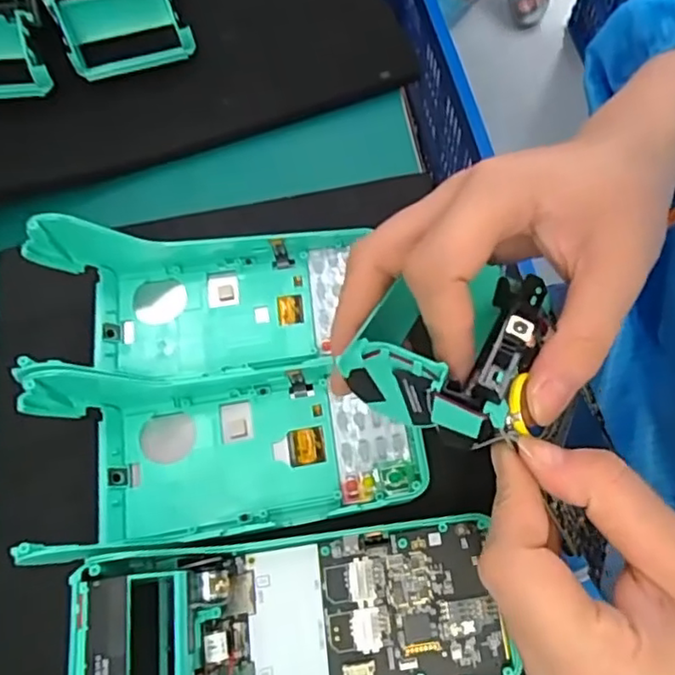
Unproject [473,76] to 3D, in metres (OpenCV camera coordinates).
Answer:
(0.338, -0.639, 1.505)

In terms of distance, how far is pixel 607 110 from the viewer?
0.895ft

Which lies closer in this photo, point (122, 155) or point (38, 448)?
point (38, 448)

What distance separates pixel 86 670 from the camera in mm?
225

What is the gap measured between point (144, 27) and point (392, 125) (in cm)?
16.8

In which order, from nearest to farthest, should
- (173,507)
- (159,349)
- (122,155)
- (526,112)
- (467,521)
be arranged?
1. (467,521)
2. (173,507)
3. (159,349)
4. (122,155)
5. (526,112)

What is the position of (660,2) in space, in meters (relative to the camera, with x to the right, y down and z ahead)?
(0.163, -0.168, 0.297)

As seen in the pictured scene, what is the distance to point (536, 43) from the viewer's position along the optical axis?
1486 millimetres

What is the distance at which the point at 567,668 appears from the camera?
15.3 cm

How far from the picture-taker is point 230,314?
0.341 meters

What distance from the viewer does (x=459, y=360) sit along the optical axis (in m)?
0.210

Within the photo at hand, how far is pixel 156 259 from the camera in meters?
0.352

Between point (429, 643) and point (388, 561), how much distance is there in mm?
39

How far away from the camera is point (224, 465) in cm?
31.0

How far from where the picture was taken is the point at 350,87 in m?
0.397

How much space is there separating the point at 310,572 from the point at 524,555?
0.441 feet

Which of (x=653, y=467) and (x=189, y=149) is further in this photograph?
(x=189, y=149)

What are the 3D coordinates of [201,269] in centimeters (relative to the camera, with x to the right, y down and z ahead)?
(-7.2, -3.7, 35.3)

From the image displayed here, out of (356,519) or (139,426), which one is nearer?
(356,519)

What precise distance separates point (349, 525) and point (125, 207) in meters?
0.250

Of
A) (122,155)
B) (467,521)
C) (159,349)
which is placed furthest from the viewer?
(122,155)

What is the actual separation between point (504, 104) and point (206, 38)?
1367 millimetres

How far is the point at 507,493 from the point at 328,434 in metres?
0.132
